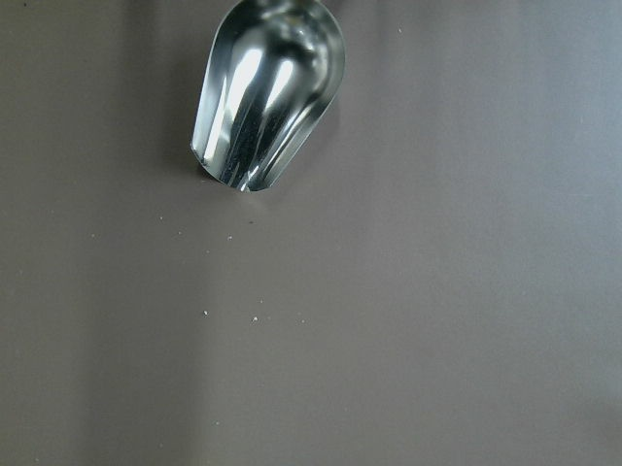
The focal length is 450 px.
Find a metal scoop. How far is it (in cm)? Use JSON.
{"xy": [277, 57], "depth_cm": 33.9}
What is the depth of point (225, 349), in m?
0.356
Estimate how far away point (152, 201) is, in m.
0.355
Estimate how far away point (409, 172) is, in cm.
36.7
